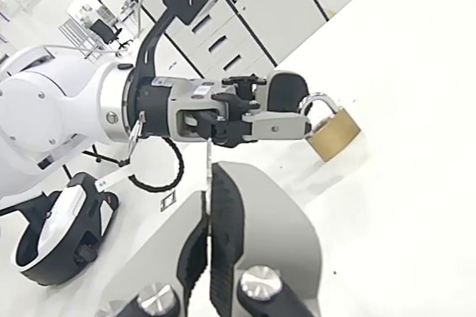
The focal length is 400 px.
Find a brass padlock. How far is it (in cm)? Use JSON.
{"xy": [336, 131], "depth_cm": 35.7}
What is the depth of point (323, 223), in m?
0.319
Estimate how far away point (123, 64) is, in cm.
37.1
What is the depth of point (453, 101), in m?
0.302
